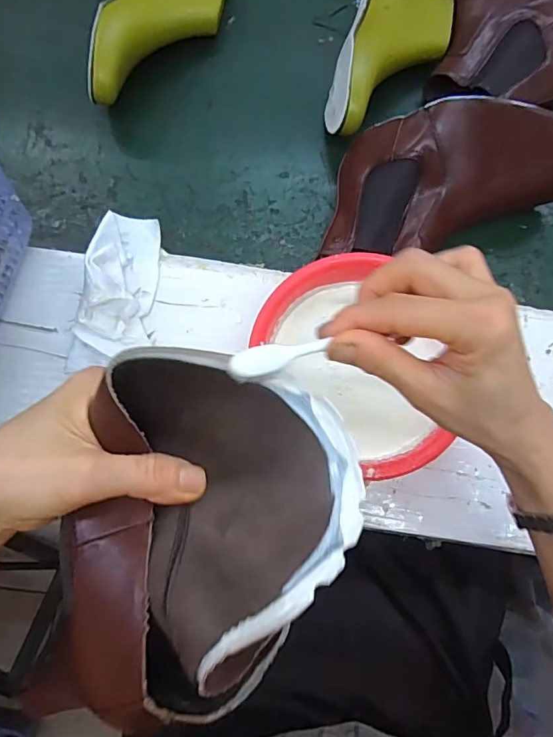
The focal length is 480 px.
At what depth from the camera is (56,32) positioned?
62.5cm

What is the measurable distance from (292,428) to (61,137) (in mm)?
525

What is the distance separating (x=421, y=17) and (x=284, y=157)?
0.750 feet

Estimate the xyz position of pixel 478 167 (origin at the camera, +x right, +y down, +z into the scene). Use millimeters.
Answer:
(203, -202, 470)

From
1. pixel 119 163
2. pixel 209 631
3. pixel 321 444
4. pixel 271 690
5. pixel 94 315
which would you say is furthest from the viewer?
pixel 119 163

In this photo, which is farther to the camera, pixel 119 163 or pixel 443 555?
pixel 119 163

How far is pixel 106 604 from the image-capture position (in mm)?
241

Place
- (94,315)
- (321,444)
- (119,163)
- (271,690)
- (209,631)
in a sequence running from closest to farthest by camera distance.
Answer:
1. (209,631)
2. (321,444)
3. (271,690)
4. (94,315)
5. (119,163)

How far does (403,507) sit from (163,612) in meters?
0.288

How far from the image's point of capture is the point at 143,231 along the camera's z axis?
0.496m

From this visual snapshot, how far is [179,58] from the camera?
0.614 m

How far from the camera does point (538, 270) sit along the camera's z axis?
52.9 cm

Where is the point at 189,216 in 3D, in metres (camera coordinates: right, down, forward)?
(-0.099, -0.176, 0.557)

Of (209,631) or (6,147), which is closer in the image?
(209,631)

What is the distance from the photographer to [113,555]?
0.246 metres

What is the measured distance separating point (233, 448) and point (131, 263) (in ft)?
0.999

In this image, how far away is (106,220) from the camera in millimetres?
478

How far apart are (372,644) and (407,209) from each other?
0.415 metres

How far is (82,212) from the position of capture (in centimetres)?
56.2

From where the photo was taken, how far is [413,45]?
0.547 m

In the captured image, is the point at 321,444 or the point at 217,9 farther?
the point at 217,9

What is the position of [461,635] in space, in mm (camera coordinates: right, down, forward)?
(182, 263, 463)

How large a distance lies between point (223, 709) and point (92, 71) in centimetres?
59.1
